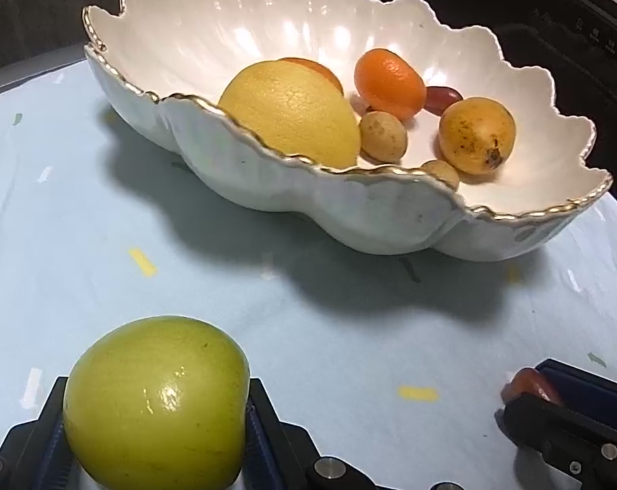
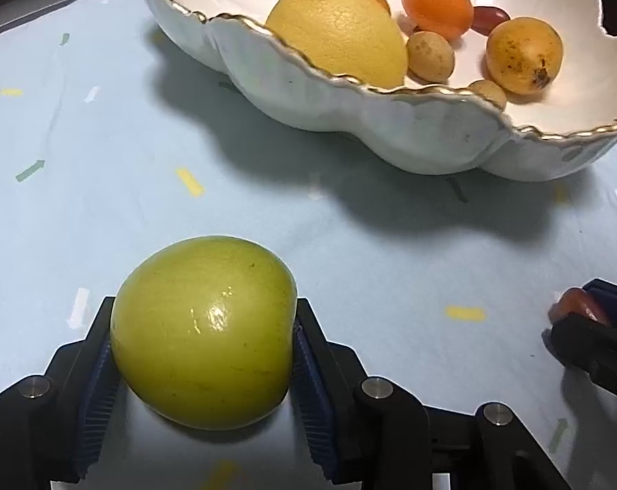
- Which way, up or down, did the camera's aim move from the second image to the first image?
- up
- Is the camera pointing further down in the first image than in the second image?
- no
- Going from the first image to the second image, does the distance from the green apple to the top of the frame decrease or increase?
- decrease
